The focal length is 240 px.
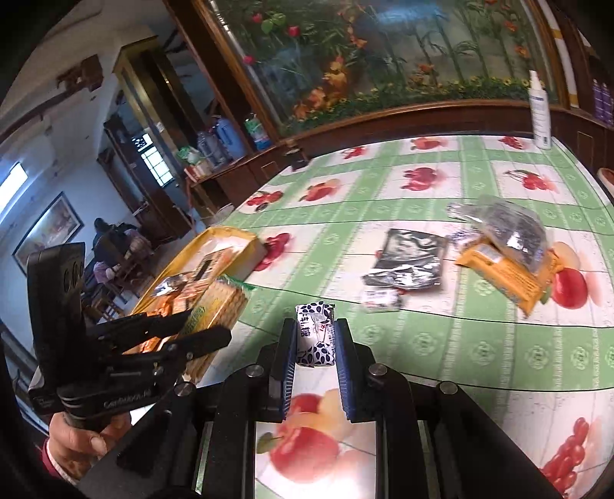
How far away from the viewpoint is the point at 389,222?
30.3cm

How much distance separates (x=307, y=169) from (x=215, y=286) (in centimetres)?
51.9

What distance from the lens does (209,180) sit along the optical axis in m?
1.980

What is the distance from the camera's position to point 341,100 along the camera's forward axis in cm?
109.9

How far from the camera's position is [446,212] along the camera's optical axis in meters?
0.271

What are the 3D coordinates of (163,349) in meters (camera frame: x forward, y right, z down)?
(0.123, -0.097, 0.055)

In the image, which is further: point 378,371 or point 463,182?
point 463,182

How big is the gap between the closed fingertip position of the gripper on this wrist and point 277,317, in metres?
0.143

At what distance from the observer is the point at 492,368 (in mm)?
127

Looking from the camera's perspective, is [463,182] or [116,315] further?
[116,315]

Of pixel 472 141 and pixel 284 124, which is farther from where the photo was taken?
pixel 284 124

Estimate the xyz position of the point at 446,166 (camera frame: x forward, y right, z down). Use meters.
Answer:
(0.351, 0.241, -0.176)

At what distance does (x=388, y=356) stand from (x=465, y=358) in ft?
0.212

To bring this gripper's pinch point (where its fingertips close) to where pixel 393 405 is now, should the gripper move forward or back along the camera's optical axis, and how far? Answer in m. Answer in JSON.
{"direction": "back", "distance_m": 0.070}

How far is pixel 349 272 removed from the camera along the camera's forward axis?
26.8cm

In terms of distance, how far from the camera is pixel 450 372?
14.4cm

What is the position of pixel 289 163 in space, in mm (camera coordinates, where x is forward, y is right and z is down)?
(668, -71, -304)

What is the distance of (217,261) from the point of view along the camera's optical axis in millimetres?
371

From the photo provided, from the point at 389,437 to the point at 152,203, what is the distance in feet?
13.774

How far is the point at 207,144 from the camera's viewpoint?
1.521 meters

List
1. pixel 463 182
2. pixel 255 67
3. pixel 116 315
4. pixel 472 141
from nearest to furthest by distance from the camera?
pixel 463 182, pixel 472 141, pixel 255 67, pixel 116 315

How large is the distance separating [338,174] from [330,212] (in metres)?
0.168

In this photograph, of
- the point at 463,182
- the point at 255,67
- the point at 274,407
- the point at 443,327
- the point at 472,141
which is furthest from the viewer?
the point at 255,67

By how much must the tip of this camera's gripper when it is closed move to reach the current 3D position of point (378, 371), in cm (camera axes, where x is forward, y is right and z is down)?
(-5.3, 2.2, 0.2)

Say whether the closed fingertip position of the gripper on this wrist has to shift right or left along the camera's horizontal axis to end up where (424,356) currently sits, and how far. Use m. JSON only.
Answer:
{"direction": "right", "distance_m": 0.087}

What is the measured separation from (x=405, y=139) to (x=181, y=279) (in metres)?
0.602

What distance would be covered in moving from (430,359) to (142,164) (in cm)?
423.6
